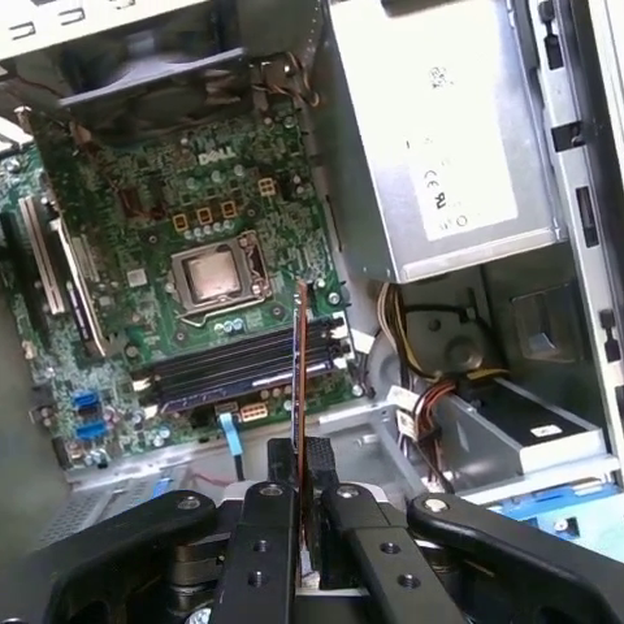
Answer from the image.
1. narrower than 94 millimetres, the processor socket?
Yes.
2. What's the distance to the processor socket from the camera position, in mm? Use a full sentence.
The camera sees the processor socket at a depth of 379 millimetres.
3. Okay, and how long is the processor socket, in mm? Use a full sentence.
The true length of the processor socket, not its pixel size, is 68 millimetres.
